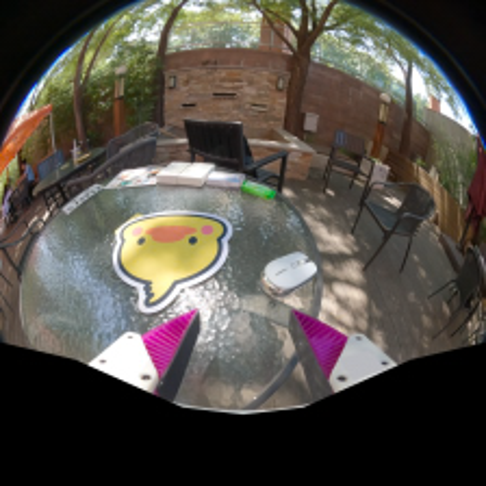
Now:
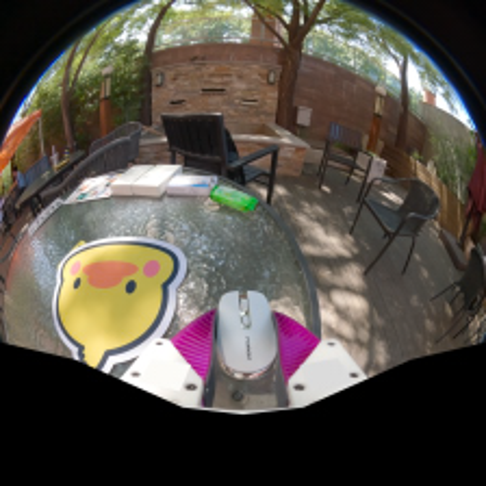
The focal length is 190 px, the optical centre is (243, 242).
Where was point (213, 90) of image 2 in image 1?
[224, 94]
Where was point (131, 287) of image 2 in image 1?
[193, 240]
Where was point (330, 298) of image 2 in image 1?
[332, 289]
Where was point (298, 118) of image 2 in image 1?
[305, 124]
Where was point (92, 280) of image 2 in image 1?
[156, 238]
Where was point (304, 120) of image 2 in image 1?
[311, 126]
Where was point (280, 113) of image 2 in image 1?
[289, 119]
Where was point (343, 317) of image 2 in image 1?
[343, 307]
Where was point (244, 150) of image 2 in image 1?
[255, 154]
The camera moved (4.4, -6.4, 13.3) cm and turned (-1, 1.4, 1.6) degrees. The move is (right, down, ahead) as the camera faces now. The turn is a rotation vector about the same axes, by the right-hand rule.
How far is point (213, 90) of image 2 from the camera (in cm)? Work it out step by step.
In image 1: (224, 94)
Lens distortion: too large to triangulate
Depth by eye ~ 277.2 cm
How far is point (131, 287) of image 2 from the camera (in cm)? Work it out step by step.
In image 1: (193, 240)
Lens distortion: too large to triangulate
Depth by eye ~ 21.1 cm
